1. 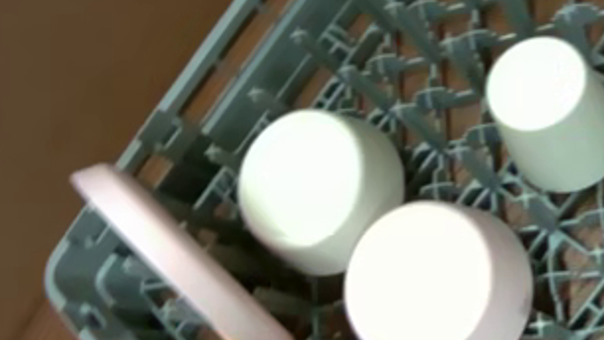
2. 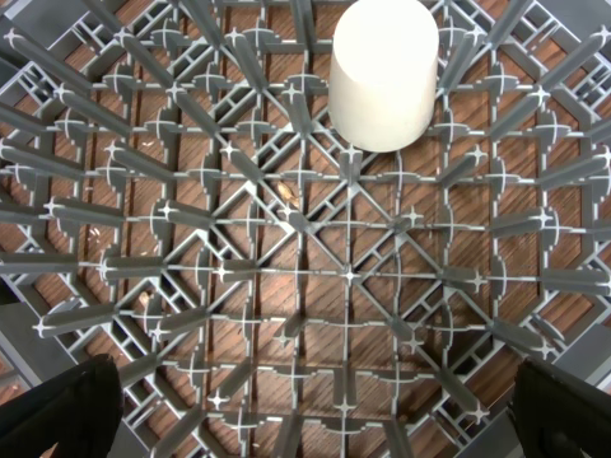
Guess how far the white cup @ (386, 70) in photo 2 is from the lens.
The camera is 8.6 inches from the white cup @ (386, 70) in photo 2.

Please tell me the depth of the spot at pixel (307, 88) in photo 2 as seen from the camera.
Roughly 12.5 inches.

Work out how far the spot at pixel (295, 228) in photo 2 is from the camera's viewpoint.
The depth is 11.9 inches.

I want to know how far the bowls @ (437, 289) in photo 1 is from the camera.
Looks like 14.1 inches.

